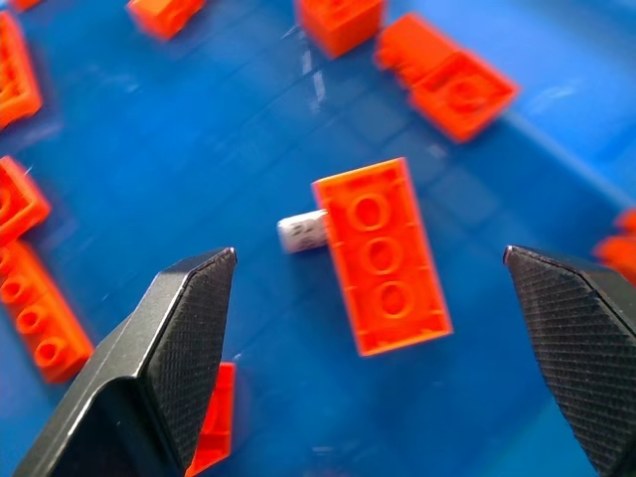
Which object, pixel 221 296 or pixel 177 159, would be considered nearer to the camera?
pixel 221 296

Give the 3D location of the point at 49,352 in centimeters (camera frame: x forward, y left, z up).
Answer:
(13.8, 9.4, -4.1)

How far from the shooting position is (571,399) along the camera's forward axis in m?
0.076

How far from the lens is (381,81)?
17.5 centimetres

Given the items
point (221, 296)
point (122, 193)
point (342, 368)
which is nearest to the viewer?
point (221, 296)

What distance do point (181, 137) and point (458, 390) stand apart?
0.498 feet

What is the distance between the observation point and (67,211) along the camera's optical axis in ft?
0.550

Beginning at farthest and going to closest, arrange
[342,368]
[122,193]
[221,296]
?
[122,193], [342,368], [221,296]

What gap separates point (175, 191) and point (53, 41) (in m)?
0.122

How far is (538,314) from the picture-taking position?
3.49 inches

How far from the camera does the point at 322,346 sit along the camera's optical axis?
137 mm

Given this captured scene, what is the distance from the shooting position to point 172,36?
0.198 m

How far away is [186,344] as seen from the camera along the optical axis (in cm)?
7.0

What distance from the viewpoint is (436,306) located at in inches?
4.90

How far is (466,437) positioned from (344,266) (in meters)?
0.065

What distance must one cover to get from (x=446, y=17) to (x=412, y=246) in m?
0.121

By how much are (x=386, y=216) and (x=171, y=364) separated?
0.280ft

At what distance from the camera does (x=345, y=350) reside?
0.445 feet

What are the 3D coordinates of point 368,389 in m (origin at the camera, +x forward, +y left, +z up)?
(0.130, -0.018, -0.050)

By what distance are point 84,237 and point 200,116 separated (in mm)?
73

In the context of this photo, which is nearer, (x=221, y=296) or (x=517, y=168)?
(x=221, y=296)

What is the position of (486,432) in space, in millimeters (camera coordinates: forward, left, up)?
(120, -53, -60)
